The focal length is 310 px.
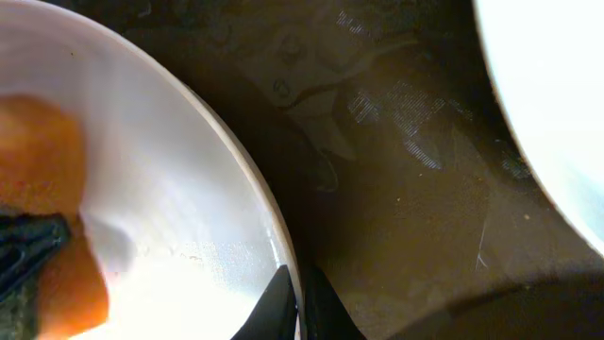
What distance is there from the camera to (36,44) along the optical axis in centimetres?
10.7

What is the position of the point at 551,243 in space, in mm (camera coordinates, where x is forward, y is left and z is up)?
(82, -68, -20)

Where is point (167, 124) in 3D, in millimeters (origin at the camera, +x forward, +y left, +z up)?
(103, 44, 15)

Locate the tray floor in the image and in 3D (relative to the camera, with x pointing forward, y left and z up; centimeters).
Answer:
[406,189], at (8.9, -3.1, -0.6)

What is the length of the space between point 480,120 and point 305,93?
1.89 inches

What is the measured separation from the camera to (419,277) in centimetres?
9.4

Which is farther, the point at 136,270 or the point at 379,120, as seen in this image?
the point at 136,270

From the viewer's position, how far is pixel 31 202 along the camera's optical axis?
0.371 ft

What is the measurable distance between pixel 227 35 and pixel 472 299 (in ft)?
0.358

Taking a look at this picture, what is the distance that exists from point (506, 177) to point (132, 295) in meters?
0.143

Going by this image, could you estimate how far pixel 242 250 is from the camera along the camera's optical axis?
0.108 metres

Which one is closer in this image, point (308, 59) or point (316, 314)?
point (316, 314)

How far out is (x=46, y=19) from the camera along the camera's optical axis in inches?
4.04

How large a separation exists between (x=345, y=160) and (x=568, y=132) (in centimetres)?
5.4

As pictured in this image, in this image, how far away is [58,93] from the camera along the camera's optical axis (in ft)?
0.369

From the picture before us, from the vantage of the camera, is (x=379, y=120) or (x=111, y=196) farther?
(x=111, y=196)

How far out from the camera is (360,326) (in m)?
0.104

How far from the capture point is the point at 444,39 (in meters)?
0.078
